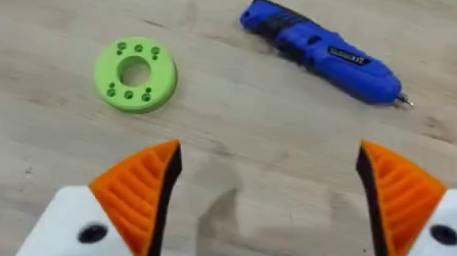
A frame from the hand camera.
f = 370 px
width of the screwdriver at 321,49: 5.4 cm
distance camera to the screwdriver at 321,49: 43.5 cm
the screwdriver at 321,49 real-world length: 23.3 cm
